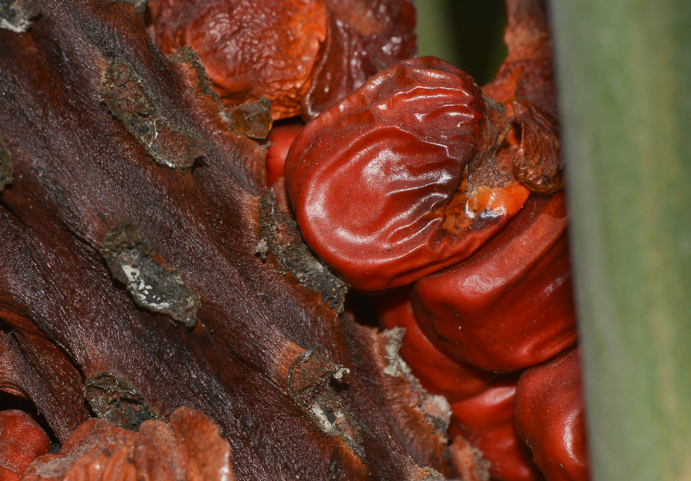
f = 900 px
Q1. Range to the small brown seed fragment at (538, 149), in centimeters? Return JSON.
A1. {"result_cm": 10.2}

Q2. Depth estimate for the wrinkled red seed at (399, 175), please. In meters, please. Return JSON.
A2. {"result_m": 0.100}

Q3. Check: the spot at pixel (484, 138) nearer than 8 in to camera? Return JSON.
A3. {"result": true}

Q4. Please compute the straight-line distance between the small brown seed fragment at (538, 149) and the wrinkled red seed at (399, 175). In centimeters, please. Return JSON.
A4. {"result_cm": 1.7}

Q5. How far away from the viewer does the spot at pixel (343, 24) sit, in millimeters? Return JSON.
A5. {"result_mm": 124}

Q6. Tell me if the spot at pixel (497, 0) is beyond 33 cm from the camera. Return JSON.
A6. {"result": false}

